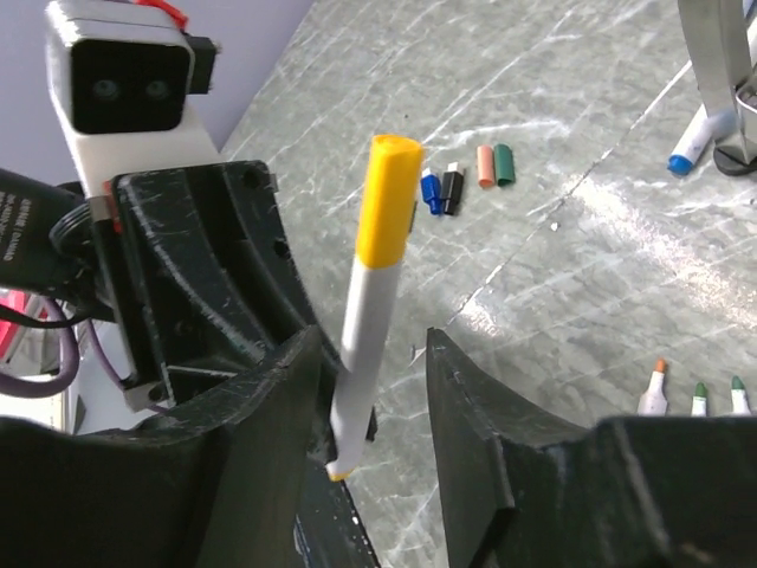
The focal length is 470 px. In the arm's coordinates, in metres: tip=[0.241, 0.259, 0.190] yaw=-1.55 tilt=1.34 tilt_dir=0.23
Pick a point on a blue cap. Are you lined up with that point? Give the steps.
Blue cap: pixel (681, 166)
Where the gripper would land if lowered vertically: (580, 398)
Gap right in the image ~ 0.080 m
Gap up in the image ~ 0.120 m
Image right, in the arm's axes = (cos(yaw), sin(yaw)) = (cos(-1.55), sin(-1.55)) = (0.021, -1.000)
Image up, in the arm's axes = (-sin(yaw), cos(yaw)) = (1.000, 0.021)
Move = gap right * image right + gap up * image up = 0.080 * (0.021, -1.000) + 0.120 * (1.000, 0.021) = (0.122, -0.077) m
New position = tip + move = (0.241, 0.259) + (0.122, -0.077) = (0.363, 0.182) m
Length of the move = sqrt(0.122**2 + (-0.077)**2) = 0.144 m
Lined up (within 0.02 m)? 0.144 >= 0.02, so no
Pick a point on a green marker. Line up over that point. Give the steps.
Green marker: pixel (700, 393)
Where the gripper would land if lowered vertically: (580, 398)
Gap right in the image ~ 0.061 m
Gap up in the image ~ -0.004 m
Image right, in the arm's axes = (cos(yaw), sin(yaw)) = (cos(-1.55), sin(-1.55)) = (0.021, -1.000)
Image up, in the arm's axes = (-sin(yaw), cos(yaw)) = (1.000, 0.021)
Move = gap right * image right + gap up * image up = 0.061 * (0.021, -1.000) + (-0.004) * (1.000, 0.021) = (-0.003, -0.061) m
New position = tip + move = (0.241, 0.259) + (-0.003, -0.061) = (0.238, 0.198) m
Length of the move = sqrt((-0.003)**2 + (-0.061)**2) = 0.061 m
Lined up before the move (within 0.02 m)? 0.061 >= 0.02, so no
